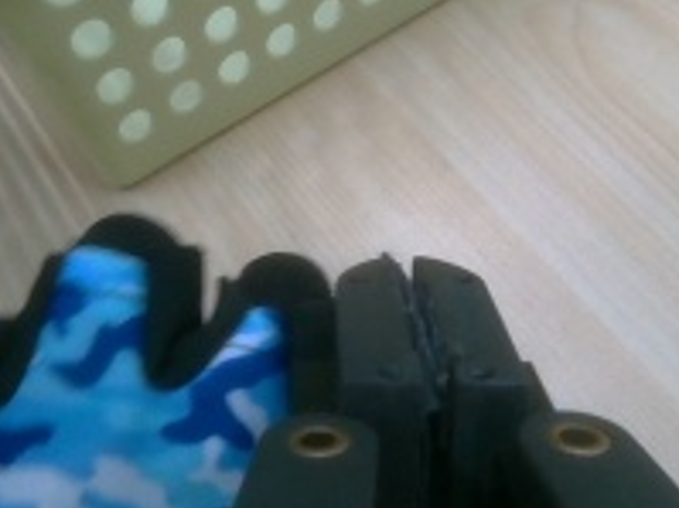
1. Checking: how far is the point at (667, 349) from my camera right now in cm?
17.2 centimetres.
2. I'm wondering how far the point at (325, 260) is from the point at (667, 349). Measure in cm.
8.5 centimetres.
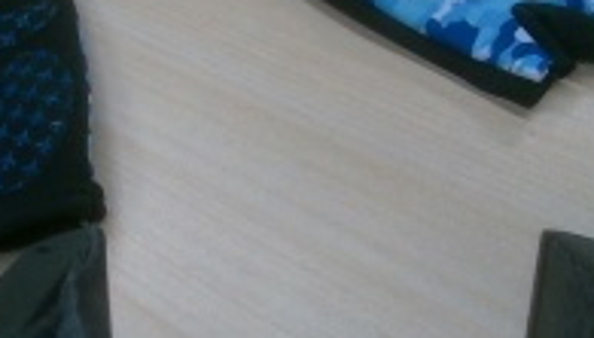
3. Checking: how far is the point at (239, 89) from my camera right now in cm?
18.4 centimetres.
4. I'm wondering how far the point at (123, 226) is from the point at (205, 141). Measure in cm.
3.2 centimetres.
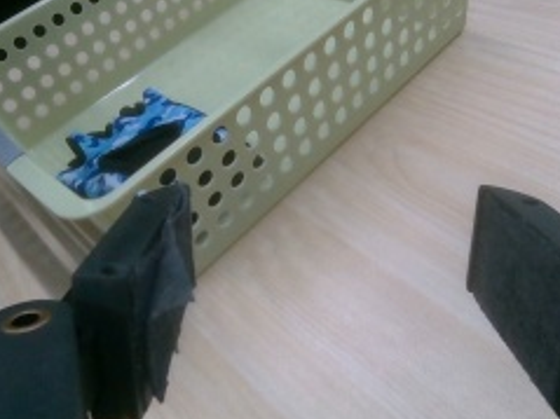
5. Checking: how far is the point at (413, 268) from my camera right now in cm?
23.9 centimetres.
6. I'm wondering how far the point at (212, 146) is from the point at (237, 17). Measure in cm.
24.4 centimetres.
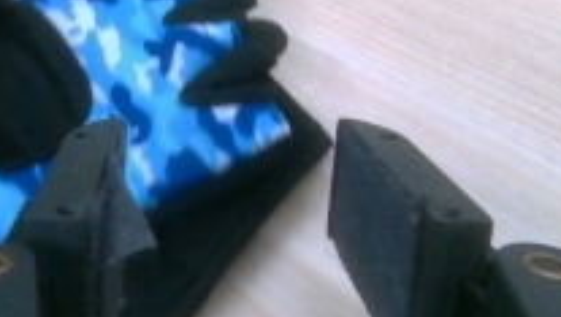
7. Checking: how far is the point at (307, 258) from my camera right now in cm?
14.6 centimetres.
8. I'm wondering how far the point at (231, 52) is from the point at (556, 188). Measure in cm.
8.1 centimetres.
